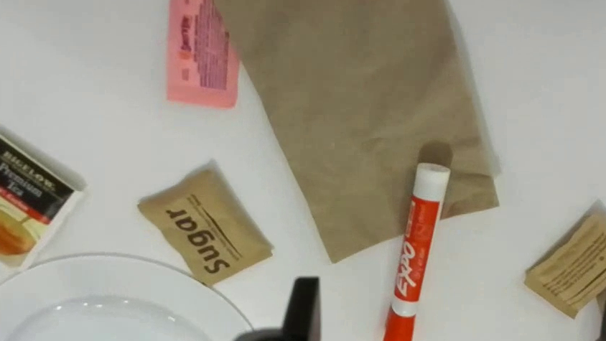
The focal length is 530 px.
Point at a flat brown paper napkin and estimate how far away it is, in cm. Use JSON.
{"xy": [357, 92], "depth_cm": 27.8}
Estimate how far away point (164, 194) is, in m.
0.289
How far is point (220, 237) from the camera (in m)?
0.299
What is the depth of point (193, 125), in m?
0.277
